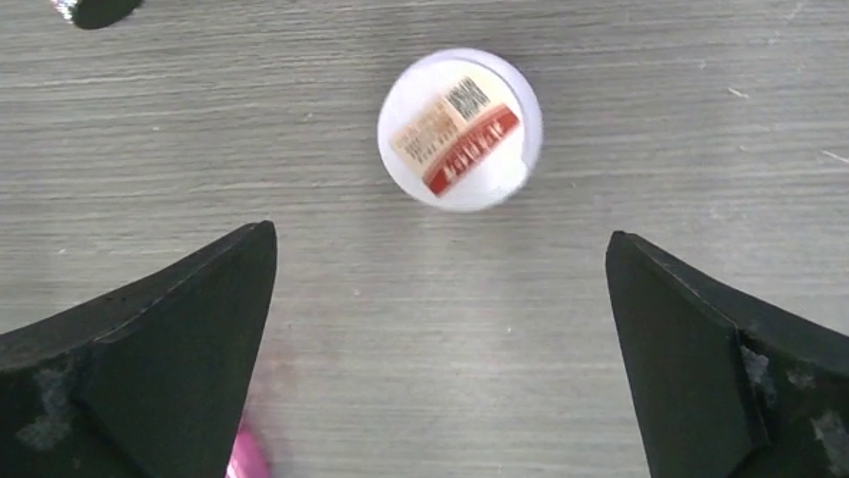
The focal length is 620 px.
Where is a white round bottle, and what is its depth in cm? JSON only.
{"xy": [459, 121], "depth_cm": 16.3}
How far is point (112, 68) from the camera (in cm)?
28.6
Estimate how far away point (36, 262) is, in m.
0.30
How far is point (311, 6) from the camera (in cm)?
27.2
